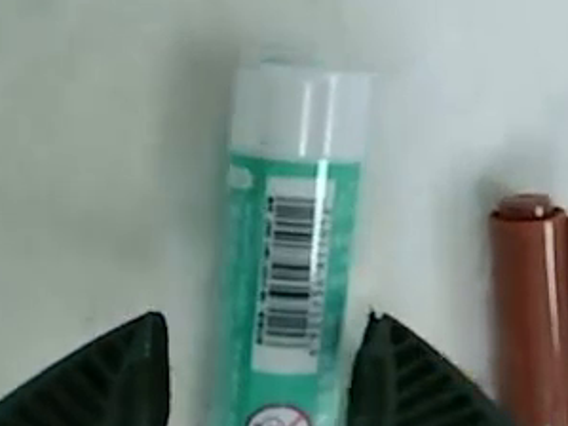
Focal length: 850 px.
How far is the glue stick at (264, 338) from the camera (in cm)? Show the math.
Real size ≈ 2.1 cm
Endpoints: (216, 333), (340, 346)
Size in the image = sqrt((340 - 216)^2 + (346 - 333)^2) = 125 px
Depth = focal length * real size / size in the image = 850 * 2.1 / 125 = 14.3 cm
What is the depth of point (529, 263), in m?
0.143
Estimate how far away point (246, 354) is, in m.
0.137
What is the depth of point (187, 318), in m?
0.150
